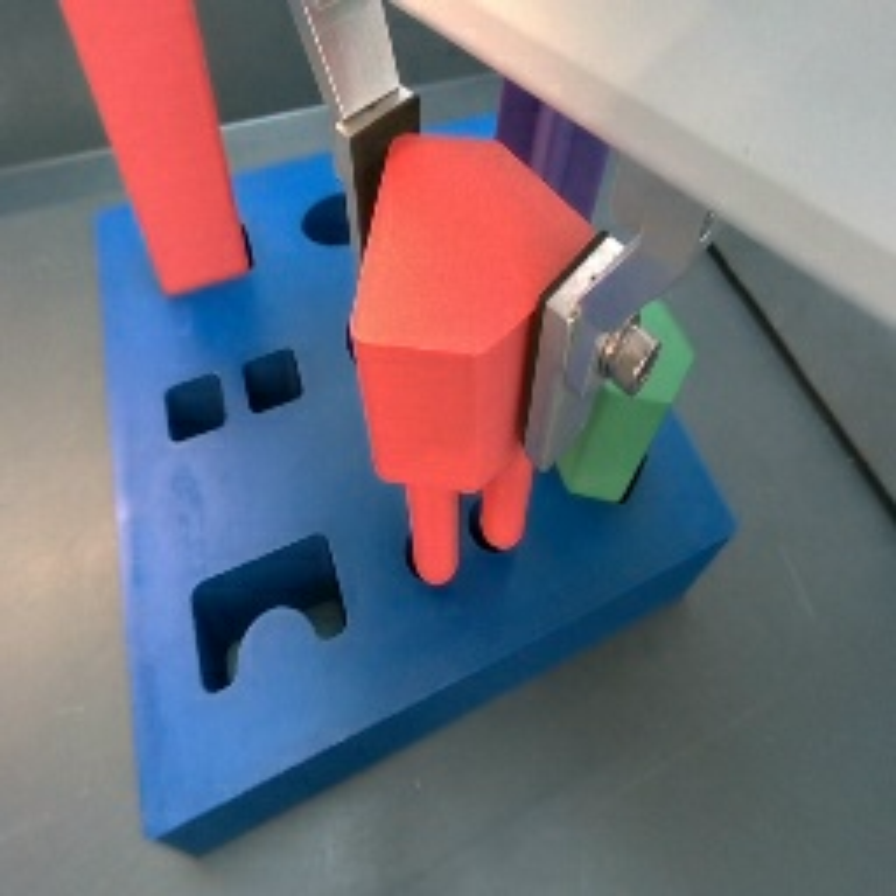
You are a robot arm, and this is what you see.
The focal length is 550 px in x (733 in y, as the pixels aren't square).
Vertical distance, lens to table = 23.9 centimeters
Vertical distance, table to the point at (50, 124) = 1.6 centimeters
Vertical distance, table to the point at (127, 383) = 5.0 centimeters
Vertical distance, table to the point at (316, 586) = 1.6 centimeters
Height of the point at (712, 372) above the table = 0.0 centimeters
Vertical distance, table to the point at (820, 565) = 0.0 centimeters
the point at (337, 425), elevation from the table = 5.0 centimeters
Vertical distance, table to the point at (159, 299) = 5.0 centimeters
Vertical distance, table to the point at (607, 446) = 7.7 centimeters
